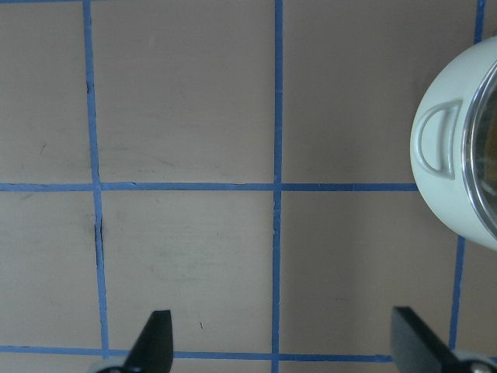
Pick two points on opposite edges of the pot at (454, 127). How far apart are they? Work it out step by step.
True span ≈ 18.4 cm
Edge pixels: (453, 60), (453, 230)
Apparent span = 230 - 60 = 170 px
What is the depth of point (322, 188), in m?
0.464
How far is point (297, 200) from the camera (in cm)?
46.7
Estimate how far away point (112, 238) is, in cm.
48.5
